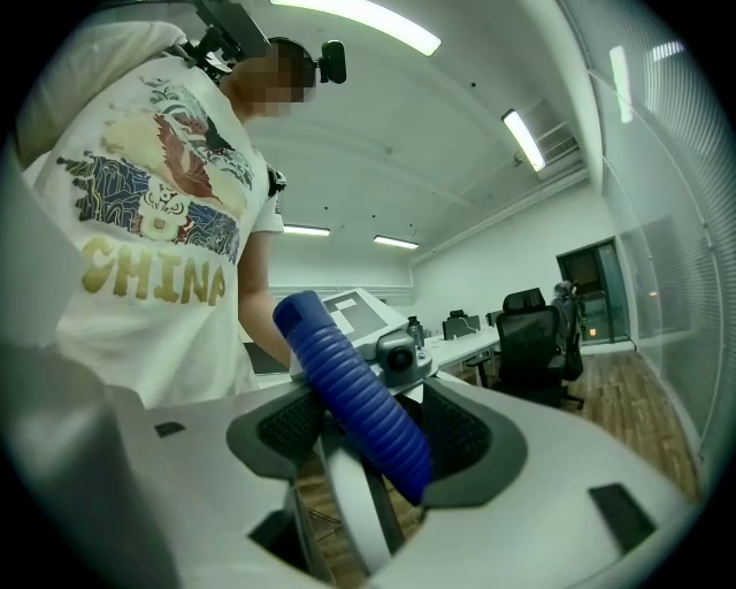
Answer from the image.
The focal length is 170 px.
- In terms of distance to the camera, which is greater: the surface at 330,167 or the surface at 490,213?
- the surface at 490,213
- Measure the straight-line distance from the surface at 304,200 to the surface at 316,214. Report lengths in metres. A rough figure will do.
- ~0.5 m
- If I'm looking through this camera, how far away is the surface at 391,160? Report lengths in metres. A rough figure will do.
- ~2.6 m
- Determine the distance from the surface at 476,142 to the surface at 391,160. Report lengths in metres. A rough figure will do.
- ~1.6 m
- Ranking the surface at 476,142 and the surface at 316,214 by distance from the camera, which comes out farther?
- the surface at 316,214
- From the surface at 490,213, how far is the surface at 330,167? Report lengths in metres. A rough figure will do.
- ~3.6 m
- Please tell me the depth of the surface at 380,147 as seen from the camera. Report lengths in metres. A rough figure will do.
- ~2.3 m
